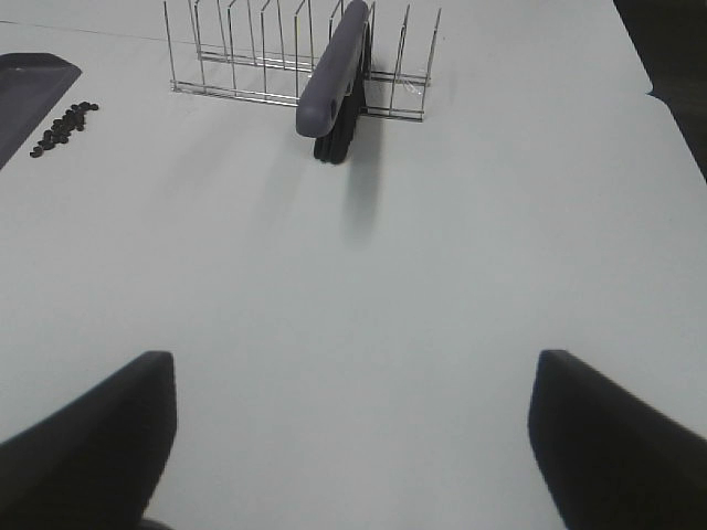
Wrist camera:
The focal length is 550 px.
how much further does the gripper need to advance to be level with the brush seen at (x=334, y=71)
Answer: The forward offset of the brush seen at (x=334, y=71) from the gripper's fingertips along the tool axis is 0.37 m.
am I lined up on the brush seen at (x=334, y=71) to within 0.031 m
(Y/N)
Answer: N
